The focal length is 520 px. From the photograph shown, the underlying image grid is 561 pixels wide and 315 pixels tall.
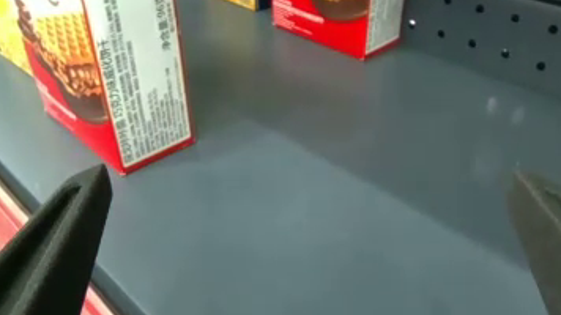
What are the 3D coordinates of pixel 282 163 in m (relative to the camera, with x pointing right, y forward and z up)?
(0.001, 0.309, -0.004)

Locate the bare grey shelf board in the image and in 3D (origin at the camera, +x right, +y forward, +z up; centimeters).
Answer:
(323, 279), at (2.0, 24.0, -5.7)

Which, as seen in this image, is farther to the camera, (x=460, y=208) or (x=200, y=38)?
(x=200, y=38)

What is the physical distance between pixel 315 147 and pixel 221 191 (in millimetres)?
69

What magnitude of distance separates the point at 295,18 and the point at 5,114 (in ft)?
0.77

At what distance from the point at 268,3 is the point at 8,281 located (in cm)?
44.0

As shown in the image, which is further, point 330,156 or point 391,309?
point 330,156

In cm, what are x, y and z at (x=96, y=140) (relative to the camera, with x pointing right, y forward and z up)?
(-10.7, 30.1, 0.9)

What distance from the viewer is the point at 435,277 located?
9.52 inches

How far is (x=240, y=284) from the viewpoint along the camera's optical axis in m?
0.24

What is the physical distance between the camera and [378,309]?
22.7cm

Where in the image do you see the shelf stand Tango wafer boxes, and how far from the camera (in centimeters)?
[114,25], 25.1 centimeters

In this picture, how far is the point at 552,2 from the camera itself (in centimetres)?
35.7

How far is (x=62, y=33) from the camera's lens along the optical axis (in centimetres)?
26.9

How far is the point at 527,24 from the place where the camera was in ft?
1.21

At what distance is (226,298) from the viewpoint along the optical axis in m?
0.23

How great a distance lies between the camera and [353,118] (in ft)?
1.14

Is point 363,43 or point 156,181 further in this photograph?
point 363,43

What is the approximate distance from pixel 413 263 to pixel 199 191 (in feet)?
0.40
